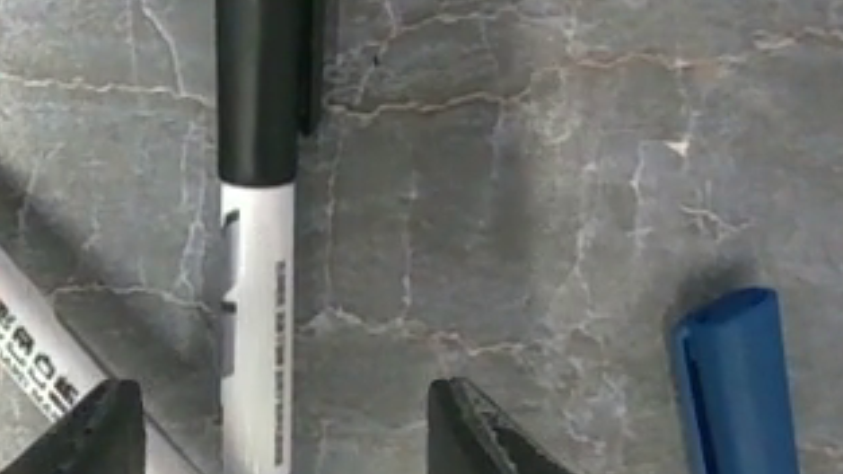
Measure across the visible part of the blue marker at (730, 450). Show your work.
Actual size: about 1.5 cm
Edges: (687, 456), (797, 442)
Apparent size = sqrt((797 - 687)^2 + (456 - 442)^2) = 111 px
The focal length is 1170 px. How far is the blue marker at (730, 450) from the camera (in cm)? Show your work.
Depth = focal length * actual size / apparent size = 1170 * 1.5 / 111 = 15.8 cm
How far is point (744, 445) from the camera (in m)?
0.16
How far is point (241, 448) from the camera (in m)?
0.17
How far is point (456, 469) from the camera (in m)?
0.12
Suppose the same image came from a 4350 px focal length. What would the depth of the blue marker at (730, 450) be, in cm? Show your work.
Depth = focal length * actual size / apparent size = 4350 * 1.5 / 111 = 58.8 cm
